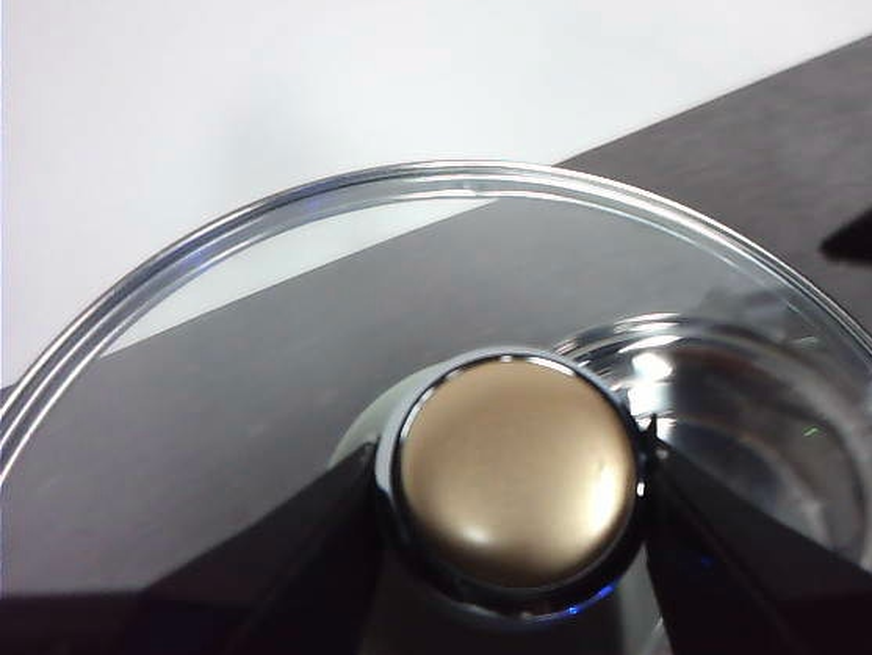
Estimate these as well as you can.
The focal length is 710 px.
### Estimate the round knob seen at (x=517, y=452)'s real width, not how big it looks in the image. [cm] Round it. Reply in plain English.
The width across the round knob seen at (x=517, y=452) works out to 4 cm.

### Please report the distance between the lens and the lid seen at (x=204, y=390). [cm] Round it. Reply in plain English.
Seen from the camera, the lid seen at (x=204, y=390) lies at a depth of 62 cm.

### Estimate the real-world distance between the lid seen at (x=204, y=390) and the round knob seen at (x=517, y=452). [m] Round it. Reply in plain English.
The Euclidean distance from the lid seen at (x=204, y=390) to the round knob seen at (x=517, y=452) measures 0.58 m.

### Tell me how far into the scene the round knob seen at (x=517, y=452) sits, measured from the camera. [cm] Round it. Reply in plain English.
Along the camera's viewing axis, the round knob seen at (x=517, y=452) is 11 cm out.

